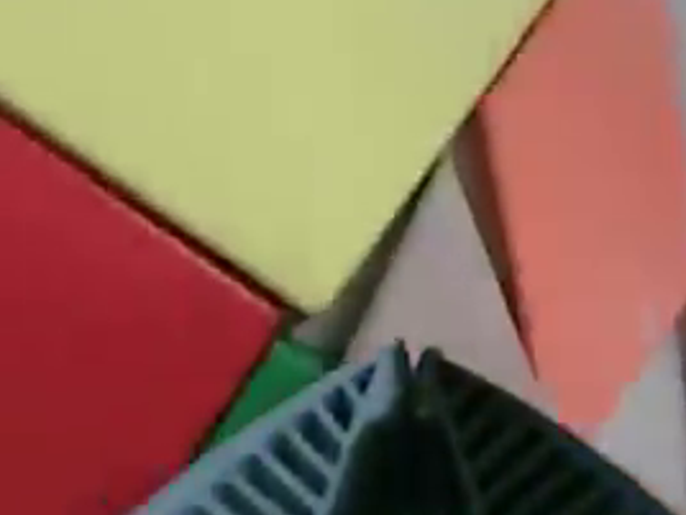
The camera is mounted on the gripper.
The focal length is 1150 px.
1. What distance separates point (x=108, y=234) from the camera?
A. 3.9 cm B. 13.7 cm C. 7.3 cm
B. 13.7 cm
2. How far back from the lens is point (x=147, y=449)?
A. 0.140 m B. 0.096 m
A. 0.140 m
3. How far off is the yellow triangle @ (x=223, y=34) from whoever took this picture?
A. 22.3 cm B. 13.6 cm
B. 13.6 cm
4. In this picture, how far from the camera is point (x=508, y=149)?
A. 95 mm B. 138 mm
B. 138 mm
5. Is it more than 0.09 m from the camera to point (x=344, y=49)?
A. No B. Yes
B. Yes
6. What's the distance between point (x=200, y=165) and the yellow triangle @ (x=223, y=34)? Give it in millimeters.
15 mm
